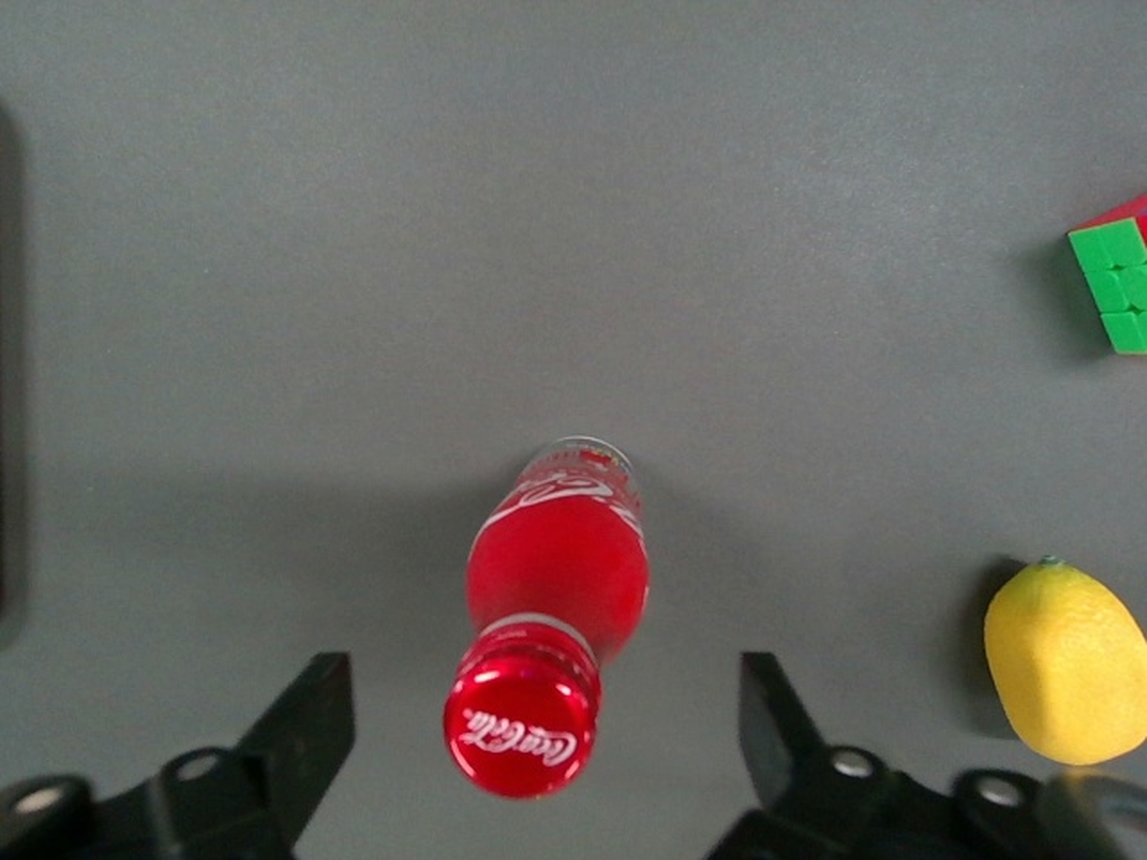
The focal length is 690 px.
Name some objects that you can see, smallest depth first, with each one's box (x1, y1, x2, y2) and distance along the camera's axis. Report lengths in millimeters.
- red coca-cola bottle: [444, 437, 649, 797], 176 mm
- yellow lemon: [984, 557, 1147, 765], 266 mm

